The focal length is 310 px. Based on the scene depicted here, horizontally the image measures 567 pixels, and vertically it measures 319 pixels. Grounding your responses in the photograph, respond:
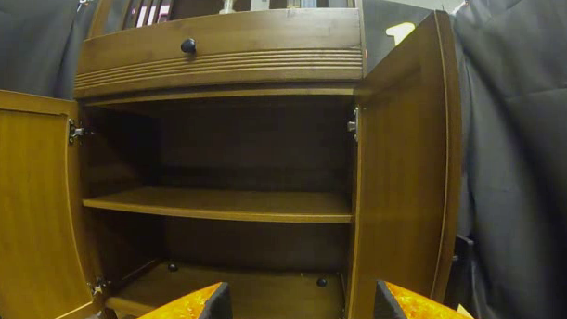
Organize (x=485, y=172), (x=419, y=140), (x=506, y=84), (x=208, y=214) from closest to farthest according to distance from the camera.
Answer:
1. (x=419, y=140)
2. (x=208, y=214)
3. (x=506, y=84)
4. (x=485, y=172)

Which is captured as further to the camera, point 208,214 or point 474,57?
point 474,57

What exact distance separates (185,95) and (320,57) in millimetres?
233

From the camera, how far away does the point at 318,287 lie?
0.747 m

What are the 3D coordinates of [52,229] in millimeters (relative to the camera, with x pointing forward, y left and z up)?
(430, 445, -149)

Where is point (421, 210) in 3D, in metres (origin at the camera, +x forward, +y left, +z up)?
(0.201, -0.102, -0.043)

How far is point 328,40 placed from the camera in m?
0.447

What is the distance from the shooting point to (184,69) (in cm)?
46.6

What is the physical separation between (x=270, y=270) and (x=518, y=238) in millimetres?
832

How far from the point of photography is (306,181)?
0.829m

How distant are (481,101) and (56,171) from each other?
1412 millimetres

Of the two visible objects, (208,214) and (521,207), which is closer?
(208,214)

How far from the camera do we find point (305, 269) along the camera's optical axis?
0.887 metres

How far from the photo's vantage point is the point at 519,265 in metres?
0.694

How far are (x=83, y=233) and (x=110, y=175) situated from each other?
6.85 inches

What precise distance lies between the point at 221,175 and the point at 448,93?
0.748m

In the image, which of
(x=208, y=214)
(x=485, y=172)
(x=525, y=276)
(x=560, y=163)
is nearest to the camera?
(x=208, y=214)

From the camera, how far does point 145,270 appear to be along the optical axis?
2.424 feet

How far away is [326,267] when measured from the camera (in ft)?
2.892

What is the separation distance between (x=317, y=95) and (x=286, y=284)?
1.985ft

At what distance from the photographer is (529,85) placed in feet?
2.238

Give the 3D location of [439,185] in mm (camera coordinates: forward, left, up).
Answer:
(172, -100, -19)

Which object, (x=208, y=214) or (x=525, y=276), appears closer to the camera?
(x=208, y=214)
